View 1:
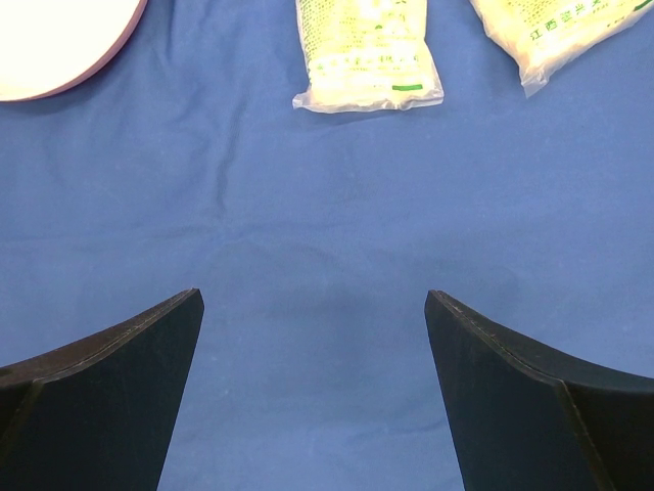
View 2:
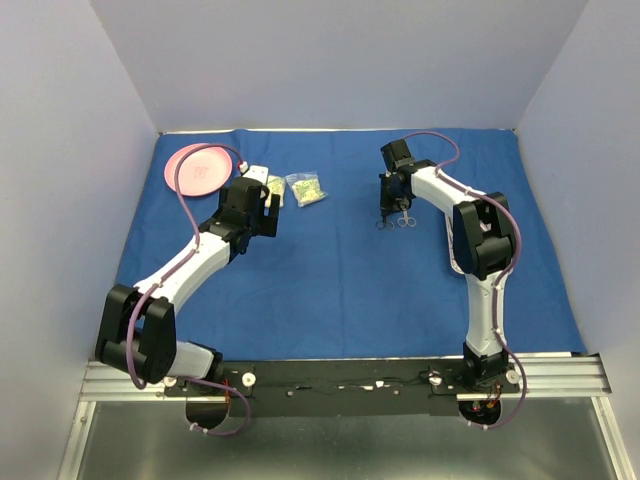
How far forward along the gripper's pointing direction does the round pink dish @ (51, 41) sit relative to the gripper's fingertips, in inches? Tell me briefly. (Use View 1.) Around 8.0 inches forward.
